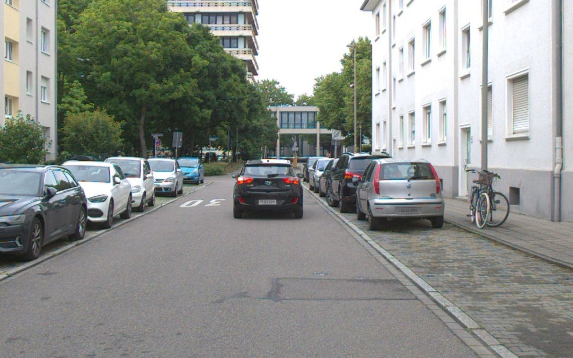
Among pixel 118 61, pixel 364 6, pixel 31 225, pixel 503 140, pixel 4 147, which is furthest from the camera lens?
pixel 118 61

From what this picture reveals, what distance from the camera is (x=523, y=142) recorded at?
18.6 metres

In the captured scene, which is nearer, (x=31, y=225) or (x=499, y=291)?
(x=499, y=291)

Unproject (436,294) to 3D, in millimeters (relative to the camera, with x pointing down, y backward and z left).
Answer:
(1273, -8857, -1727)

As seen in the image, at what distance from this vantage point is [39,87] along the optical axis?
43.2 m

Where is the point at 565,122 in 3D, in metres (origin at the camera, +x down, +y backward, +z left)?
(-1.14, -16.09, -5.87)

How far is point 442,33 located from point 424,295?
66.6 feet

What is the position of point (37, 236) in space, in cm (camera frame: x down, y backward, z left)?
(89, -1240, 404)

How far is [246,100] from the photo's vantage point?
6974 centimetres

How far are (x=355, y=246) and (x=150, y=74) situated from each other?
2008 inches

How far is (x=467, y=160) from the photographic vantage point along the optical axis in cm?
2502

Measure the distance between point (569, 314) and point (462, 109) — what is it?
57.8 feet

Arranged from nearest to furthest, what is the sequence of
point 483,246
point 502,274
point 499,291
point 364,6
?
point 499,291, point 502,274, point 483,246, point 364,6

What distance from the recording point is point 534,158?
17736mm

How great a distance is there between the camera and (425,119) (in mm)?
30614

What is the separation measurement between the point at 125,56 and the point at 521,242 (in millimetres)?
59297

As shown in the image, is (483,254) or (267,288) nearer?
(267,288)

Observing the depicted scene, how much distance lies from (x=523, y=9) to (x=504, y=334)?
43.8 feet

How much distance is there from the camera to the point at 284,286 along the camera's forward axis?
30.3 feet

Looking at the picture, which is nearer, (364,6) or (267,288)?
(267,288)

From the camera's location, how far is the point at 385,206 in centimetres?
1620

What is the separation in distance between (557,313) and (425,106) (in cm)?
2285

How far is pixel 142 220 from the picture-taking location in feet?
67.9
